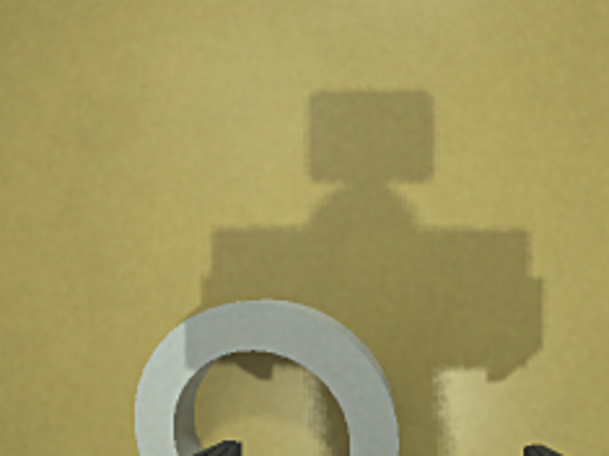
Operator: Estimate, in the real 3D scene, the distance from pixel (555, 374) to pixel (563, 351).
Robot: 11 mm
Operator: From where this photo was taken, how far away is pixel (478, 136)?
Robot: 201 mm
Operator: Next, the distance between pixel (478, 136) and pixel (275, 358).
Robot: 135 mm
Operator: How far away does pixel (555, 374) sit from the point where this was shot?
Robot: 183 mm
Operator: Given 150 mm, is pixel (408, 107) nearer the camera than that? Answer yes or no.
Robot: no
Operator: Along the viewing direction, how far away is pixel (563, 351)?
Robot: 184 mm
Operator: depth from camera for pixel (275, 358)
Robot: 205 mm
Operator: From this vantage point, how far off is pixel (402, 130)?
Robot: 207 mm
